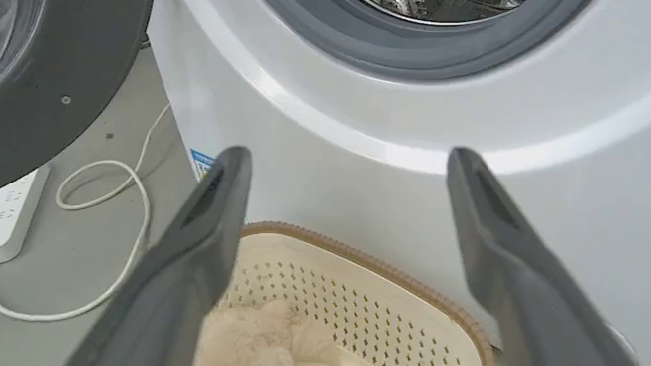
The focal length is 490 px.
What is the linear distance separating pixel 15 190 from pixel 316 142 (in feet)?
2.06

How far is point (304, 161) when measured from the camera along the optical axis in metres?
0.52

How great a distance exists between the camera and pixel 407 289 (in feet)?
1.49

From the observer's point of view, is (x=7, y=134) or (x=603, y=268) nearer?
(x=603, y=268)

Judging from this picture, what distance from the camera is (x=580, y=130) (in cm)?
33.3

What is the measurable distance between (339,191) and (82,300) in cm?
40.5

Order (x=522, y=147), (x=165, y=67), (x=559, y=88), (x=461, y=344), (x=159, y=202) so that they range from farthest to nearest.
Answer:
1. (x=159, y=202)
2. (x=165, y=67)
3. (x=461, y=344)
4. (x=522, y=147)
5. (x=559, y=88)

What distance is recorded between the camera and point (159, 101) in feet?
3.55

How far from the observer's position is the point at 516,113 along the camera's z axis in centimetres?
35.9

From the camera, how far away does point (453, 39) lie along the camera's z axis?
0.36 meters

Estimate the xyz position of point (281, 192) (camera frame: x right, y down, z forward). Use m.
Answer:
(-0.051, 0.011, 0.587)

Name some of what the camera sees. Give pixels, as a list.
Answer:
- grey rubber ring [338,29]

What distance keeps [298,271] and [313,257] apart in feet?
0.11

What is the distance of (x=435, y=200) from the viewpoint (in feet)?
1.44

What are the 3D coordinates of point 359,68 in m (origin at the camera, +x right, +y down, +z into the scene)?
(0.030, -0.102, 0.430)

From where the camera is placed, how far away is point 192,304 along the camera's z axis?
3.26 inches

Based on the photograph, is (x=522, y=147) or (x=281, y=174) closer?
(x=522, y=147)

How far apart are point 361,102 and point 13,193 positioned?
0.68 metres
